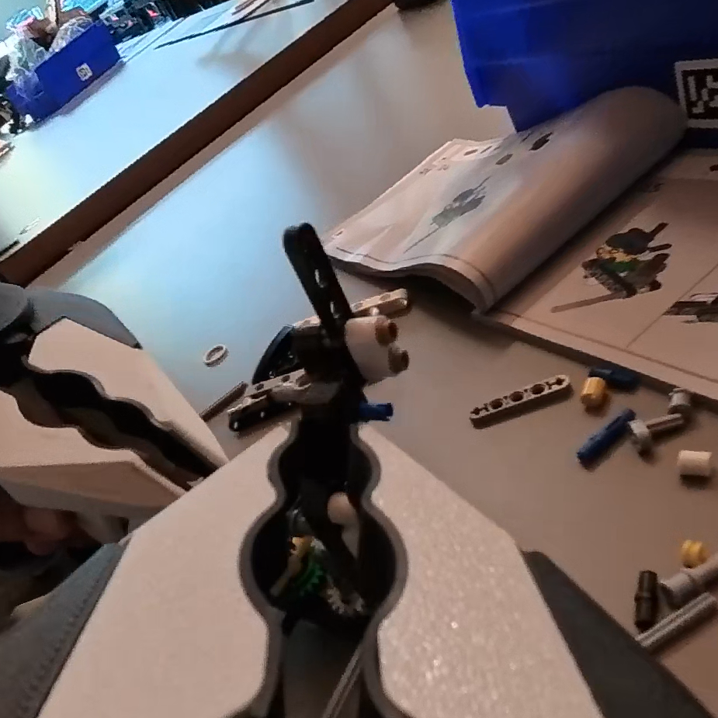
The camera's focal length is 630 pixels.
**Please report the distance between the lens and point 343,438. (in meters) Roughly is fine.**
0.14 meters

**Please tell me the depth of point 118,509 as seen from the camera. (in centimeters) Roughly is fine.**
17 centimeters

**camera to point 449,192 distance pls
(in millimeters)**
394 millimeters

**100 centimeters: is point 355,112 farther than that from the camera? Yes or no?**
no

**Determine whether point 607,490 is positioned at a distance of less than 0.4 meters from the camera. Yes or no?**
yes

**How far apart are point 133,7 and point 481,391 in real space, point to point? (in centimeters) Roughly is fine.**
580 centimeters

